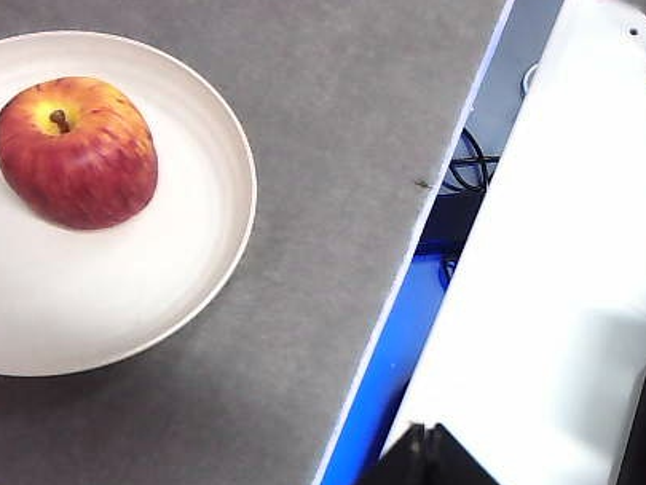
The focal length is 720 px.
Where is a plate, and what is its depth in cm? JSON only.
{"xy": [16, 292], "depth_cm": 37.8}
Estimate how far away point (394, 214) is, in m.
0.43
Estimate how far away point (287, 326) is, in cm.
39.9
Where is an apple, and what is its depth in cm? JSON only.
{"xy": [72, 144], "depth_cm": 36.7}
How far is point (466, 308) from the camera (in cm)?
48.8
